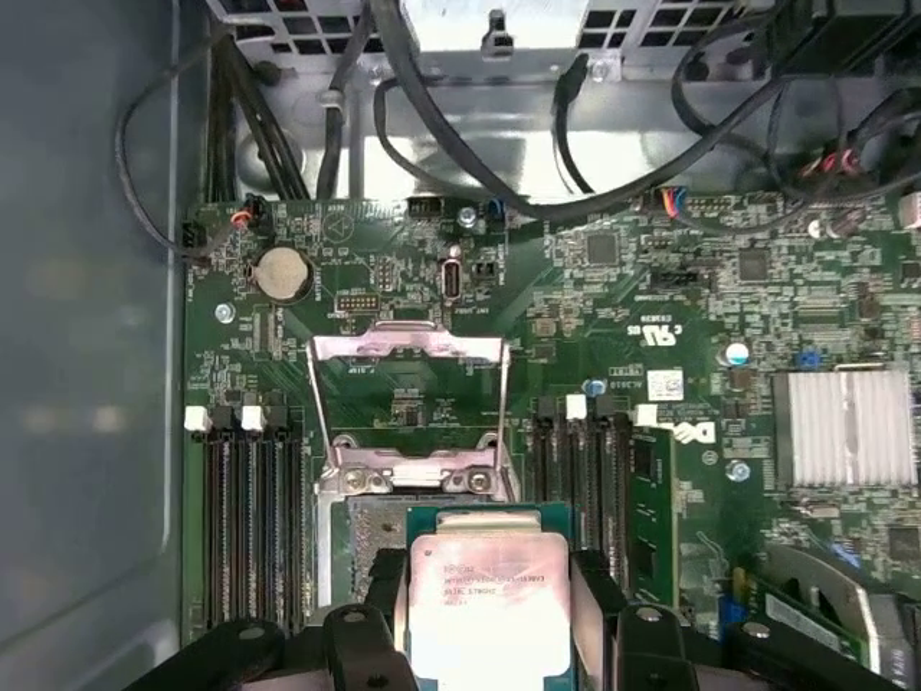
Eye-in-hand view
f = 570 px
Carrying the coin battery to the silver heat sink at pixel (841,423) means a horizontal move to the right in the frame.
Since the silver heat sink at pixel (841,423) won't move, the cpu cover at pixel (409,346) must go to the right in the image to meet it.
The coin battery is the target; the vertical direction the silver heat sink at pixel (841,423) needs to travel in the image is up.
